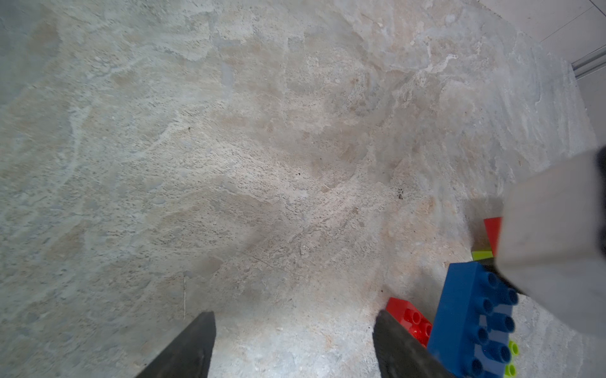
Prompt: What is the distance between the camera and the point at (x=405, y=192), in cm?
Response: Approximately 21.4 cm.

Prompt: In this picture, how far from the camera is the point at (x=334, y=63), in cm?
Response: I'd estimate 21.9 cm.

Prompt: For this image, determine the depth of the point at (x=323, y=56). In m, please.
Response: I'd say 0.215 m.

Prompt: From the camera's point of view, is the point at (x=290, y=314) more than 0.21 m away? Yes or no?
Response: No

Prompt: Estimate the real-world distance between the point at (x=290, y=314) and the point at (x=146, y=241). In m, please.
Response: 0.103 m

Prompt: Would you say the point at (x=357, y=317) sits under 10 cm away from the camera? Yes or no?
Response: No

